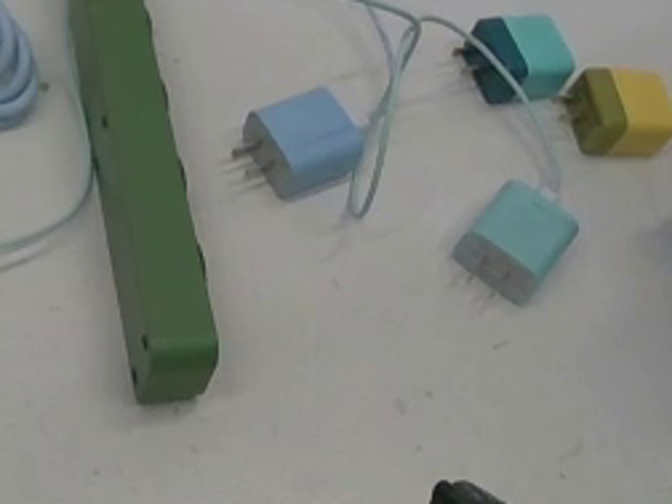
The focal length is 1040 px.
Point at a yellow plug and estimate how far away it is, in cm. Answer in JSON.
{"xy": [620, 105], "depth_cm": 53.3}
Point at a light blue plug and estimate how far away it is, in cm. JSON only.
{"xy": [524, 228], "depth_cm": 48.5}
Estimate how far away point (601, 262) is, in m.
0.518
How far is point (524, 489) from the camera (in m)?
0.452
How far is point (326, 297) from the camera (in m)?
0.483
